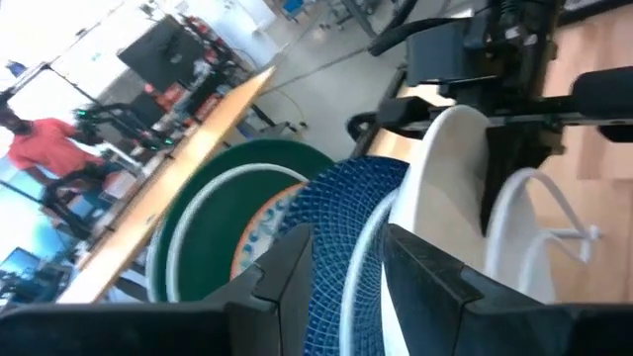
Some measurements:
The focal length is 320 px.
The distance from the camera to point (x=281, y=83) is 414.0 centimeters.
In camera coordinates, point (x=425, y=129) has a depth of 27.0 centimeters.
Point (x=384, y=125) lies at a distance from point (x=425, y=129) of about 3.6 centimeters.
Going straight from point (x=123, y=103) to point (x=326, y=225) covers 329.2 centimeters.
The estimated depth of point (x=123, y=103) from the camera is 290.5 centimeters.
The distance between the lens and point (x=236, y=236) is 28.9 centimeters.
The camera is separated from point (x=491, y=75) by 18.9 centimeters.
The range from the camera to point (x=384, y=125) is 28.7 centimeters.
